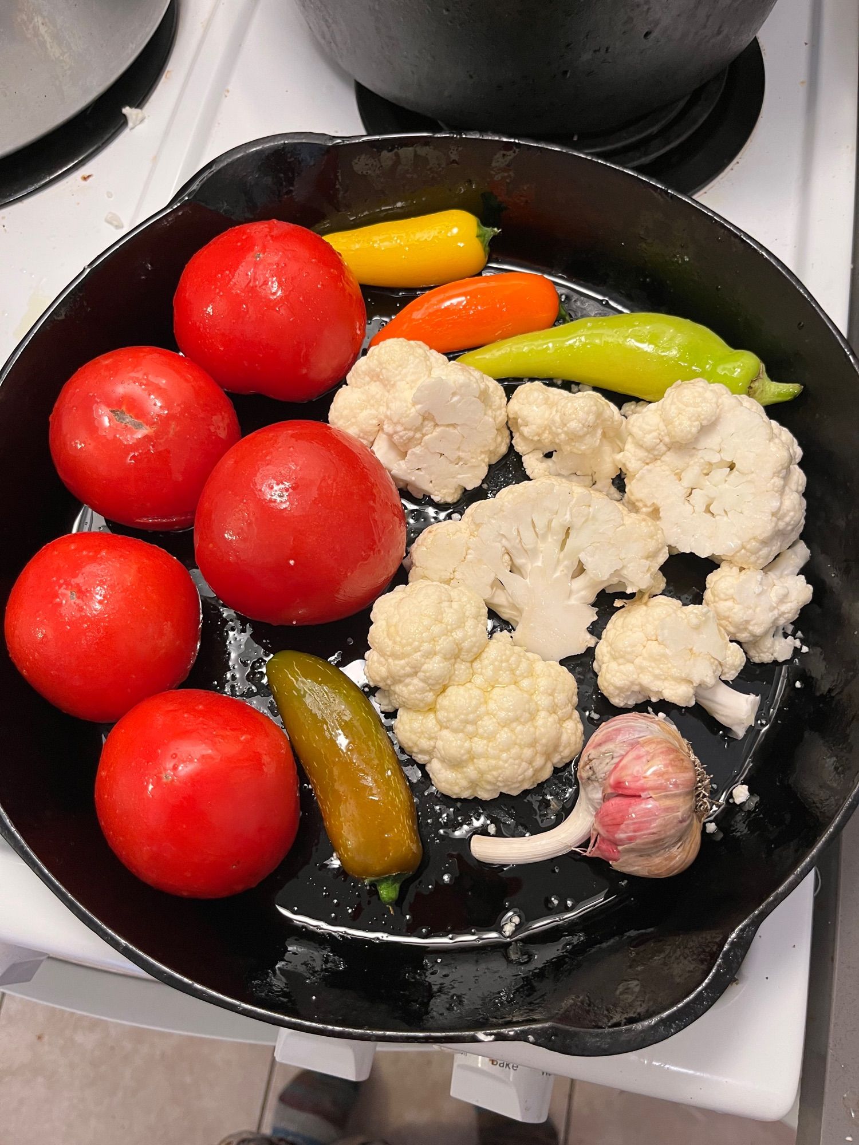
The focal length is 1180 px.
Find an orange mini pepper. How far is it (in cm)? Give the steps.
Position in the image: (475, 311)
Edge pixels: (372, 339), (555, 295)
Span in pixels = sqrt((555 - 372)^2 + (339 - 295)^2) = 188 px
Physical span: about 7.2 cm
Depth = focal length * physical span / span in pixels = 1180 * 7.2 / 188 = 45.2 cm
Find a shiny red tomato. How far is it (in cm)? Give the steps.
Position in the image: (299, 524)
Edge pixels: (193, 543), (402, 508)
Span in pixels = sqrt((402 - 193)^2 + (543 - 508)^2) = 212 px
Physical span: about 7.2 cm
Depth = focal length * physical span / span in pixels = 1180 * 7.2 / 212 = 40.1 cm
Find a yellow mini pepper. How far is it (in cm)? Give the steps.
Position in the image: (414, 249)
Edge pixels: (341, 254), (488, 243)
Span in pixels = sqrt((488 - 341)^2 + (254 - 243)^2) = 147 px
Physical span: about 5.7 cm
Depth = focal length * physical span / span in pixels = 1180 * 5.7 / 147 = 45.8 cm
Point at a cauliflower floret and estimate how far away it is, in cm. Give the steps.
Position in the image: (544, 557)
Edge pixels: (411, 555), (663, 560)
Span in pixels = sqrt((663 - 411)^2 + (560 - 555)^2) = 252 px
Physical span: about 9.0 cm
Depth = focal length * physical span / span in pixels = 1180 * 9.0 / 252 = 42.1 cm
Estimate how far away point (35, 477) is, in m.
0.43
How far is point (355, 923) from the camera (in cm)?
40.9
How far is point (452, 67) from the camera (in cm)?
40.7
